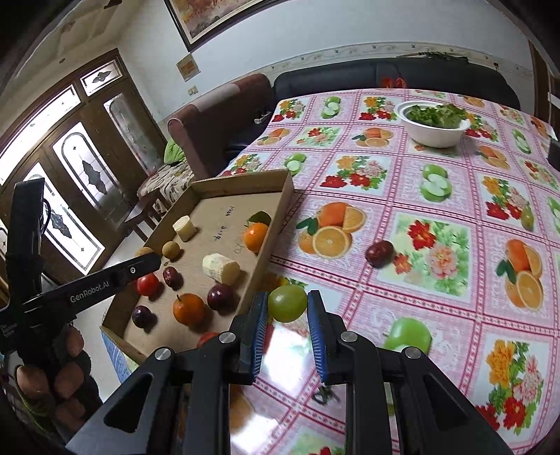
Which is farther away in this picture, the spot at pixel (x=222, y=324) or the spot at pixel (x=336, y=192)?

spot at pixel (x=336, y=192)

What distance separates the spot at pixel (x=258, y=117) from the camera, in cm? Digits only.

148.4

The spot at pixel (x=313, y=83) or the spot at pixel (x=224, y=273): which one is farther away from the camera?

spot at pixel (x=313, y=83)

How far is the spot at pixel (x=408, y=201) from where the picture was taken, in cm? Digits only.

23.8

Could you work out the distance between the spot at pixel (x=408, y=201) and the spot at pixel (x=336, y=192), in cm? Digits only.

10.3

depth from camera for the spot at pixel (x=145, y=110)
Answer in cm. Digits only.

226.4

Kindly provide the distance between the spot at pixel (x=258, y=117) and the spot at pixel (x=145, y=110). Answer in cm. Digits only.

226.5

